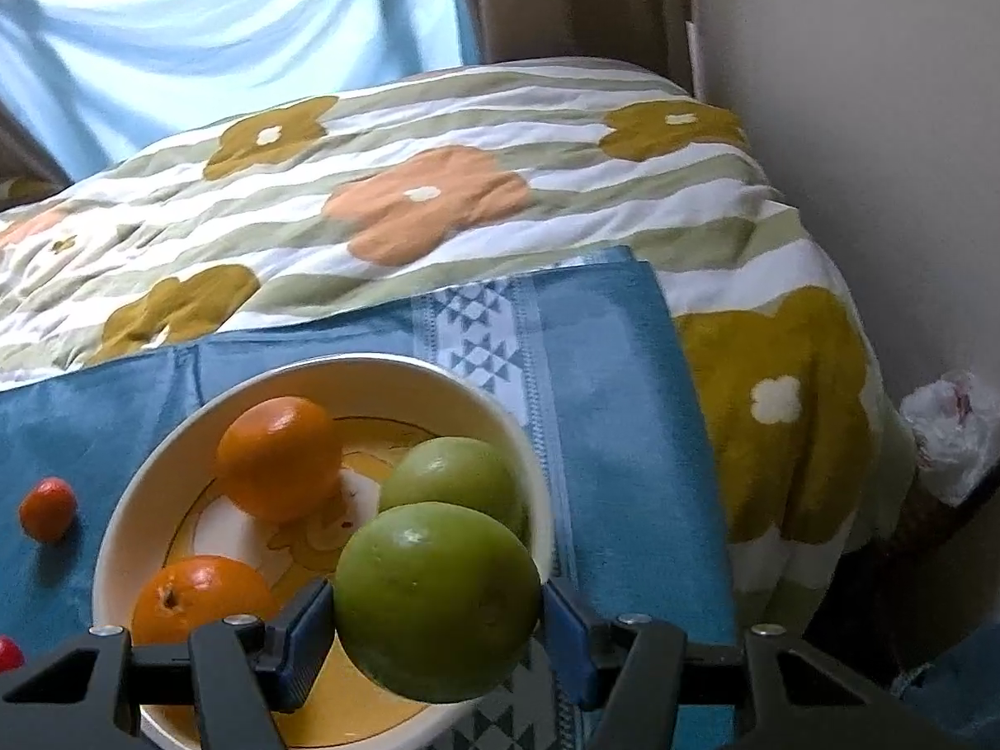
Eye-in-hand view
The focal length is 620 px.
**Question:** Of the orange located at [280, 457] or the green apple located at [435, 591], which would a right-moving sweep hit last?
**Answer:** the green apple

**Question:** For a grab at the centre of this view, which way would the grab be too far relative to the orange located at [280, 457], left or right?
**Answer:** right

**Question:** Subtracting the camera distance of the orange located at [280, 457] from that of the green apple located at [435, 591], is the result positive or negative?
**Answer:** negative

